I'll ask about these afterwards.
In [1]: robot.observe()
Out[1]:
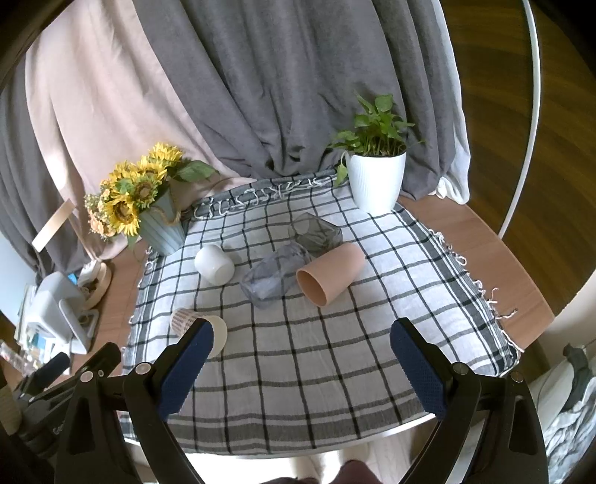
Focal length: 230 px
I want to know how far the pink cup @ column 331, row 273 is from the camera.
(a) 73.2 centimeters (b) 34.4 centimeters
(b) 34.4 centimeters
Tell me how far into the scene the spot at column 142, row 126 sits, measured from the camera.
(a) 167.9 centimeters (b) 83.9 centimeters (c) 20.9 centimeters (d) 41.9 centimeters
(d) 41.9 centimeters
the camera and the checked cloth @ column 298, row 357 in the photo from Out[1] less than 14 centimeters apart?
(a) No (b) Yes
(a) No
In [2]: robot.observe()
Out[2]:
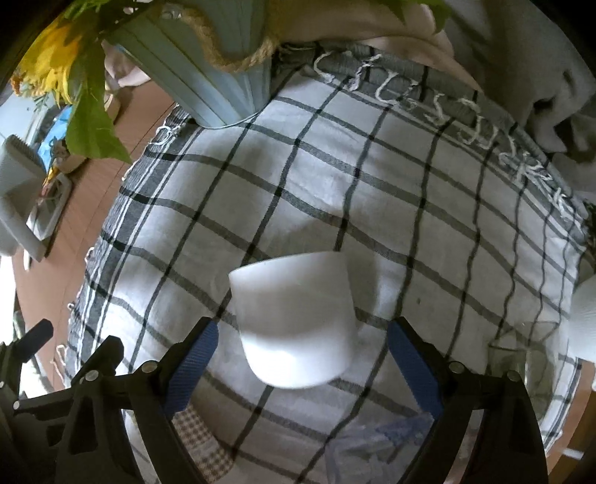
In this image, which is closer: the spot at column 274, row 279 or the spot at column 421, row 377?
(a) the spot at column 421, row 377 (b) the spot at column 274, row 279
(a) the spot at column 421, row 377
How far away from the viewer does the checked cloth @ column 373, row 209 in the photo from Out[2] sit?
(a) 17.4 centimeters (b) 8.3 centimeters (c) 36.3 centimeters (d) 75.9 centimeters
(a) 17.4 centimeters
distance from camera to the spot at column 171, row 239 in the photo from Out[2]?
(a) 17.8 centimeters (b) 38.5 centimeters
(a) 17.8 centimeters
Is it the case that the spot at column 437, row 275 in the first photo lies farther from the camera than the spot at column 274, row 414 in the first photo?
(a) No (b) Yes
(b) Yes
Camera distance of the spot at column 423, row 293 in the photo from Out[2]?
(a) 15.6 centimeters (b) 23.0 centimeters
(a) 15.6 centimeters
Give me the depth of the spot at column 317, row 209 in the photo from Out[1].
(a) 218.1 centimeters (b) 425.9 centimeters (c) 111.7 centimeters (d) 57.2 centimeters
(d) 57.2 centimeters
